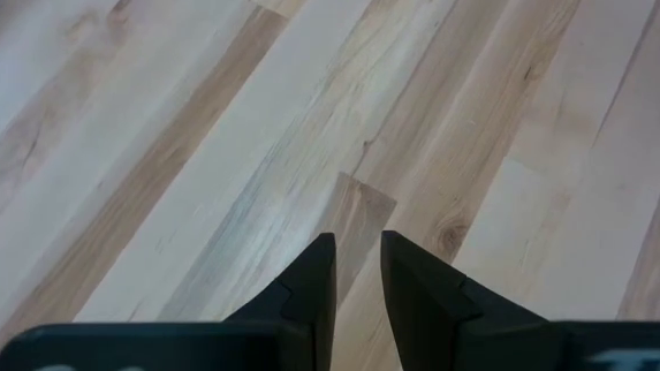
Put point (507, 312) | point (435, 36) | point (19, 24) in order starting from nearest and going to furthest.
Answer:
point (507, 312) → point (435, 36) → point (19, 24)

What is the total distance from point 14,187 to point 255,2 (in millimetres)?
213

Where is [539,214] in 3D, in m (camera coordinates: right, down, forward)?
(0.124, 0.017, 0.222)

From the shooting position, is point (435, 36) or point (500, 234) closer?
point (500, 234)

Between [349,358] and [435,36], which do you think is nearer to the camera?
[349,358]

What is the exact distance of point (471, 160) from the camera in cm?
23.5

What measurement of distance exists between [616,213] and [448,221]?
9.8 centimetres

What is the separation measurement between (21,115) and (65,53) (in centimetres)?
5.6

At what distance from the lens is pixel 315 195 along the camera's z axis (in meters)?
0.233

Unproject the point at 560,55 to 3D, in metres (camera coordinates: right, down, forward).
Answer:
(0.156, -0.088, 0.254)

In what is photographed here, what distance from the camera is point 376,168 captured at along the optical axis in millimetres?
236

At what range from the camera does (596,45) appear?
255 mm

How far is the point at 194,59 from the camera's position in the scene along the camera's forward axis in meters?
0.268

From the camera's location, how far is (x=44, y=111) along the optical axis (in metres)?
0.261

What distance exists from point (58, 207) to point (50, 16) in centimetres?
16.2

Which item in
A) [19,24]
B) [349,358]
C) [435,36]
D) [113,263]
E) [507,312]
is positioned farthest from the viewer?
[19,24]

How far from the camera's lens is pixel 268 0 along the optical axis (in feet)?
0.921

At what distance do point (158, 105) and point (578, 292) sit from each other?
288mm

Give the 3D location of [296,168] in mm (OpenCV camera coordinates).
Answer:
(-22, -11, 239)

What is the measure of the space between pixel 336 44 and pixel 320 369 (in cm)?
23.9

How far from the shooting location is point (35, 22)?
28.6cm

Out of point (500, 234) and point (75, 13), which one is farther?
point (75, 13)

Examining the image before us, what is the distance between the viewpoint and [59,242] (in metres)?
0.231
